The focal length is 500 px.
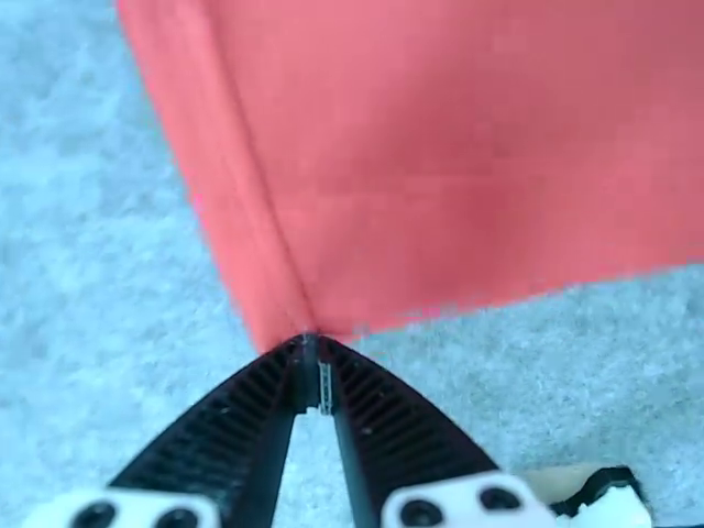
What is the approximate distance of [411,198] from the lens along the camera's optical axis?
12.9 cm

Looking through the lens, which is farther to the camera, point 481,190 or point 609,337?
point 609,337

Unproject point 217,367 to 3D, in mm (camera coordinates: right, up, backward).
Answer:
(-38, -33, -155)

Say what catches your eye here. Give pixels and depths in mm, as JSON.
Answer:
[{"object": "red shirt", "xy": [440, 154], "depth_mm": 123}]

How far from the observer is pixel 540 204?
0.440 ft

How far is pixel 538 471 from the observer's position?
0.207 m

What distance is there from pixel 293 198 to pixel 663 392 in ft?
0.524

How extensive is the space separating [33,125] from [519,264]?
128 mm

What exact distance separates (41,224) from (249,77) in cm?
6.3

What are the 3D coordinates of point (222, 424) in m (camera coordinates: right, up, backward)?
(-0.022, -0.031, -0.094)

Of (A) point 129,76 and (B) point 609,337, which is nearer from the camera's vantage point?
(A) point 129,76

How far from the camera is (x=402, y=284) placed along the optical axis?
0.144m

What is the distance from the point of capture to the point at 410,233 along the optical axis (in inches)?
5.31

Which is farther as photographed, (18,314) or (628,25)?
(18,314)

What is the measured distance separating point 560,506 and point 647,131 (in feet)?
0.589

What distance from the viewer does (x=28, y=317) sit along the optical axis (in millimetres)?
137

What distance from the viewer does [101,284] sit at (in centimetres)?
13.4

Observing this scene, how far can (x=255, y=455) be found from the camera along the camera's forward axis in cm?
8.6
